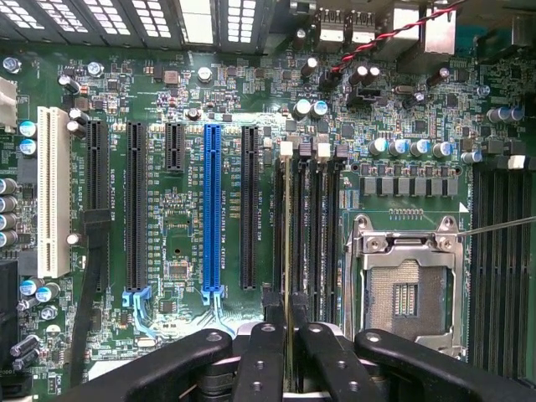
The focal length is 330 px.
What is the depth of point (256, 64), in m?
0.191
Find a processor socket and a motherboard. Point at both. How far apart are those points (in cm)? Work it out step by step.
Processor socket: pixel (406, 288), depth ≈ 20.2 cm
Motherboard: pixel (193, 110), depth ≈ 18.6 cm
Difference in the image plane ≈ 16.5 cm
Depth difference = 20.2 − 18.6 = 1.6 cm
Straight-line distance = √(difference in the image plane² + depth difference²) = √(16.5² + 1.6²) = 16.6 cm
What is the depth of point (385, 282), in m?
0.199
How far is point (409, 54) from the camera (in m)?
0.185
